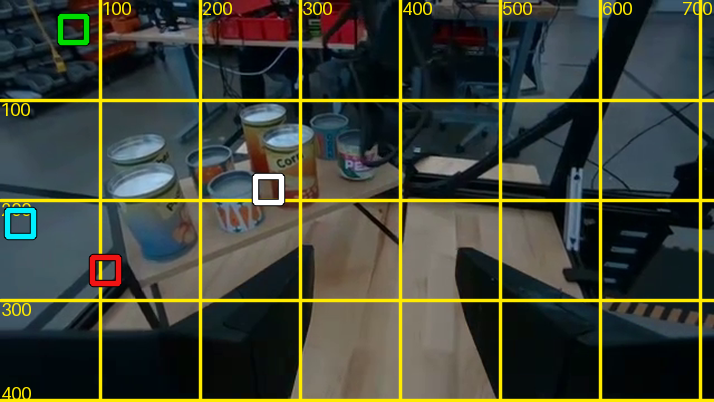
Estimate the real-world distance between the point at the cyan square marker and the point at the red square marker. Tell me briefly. ~0.780 m
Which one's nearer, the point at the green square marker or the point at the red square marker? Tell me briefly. Closer: the point at the red square marker
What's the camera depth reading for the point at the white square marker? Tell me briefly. 0.555 m.
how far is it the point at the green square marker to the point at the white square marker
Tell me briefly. That's roughly 4.350 m.
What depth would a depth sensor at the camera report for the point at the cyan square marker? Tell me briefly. 2.060 m or so.
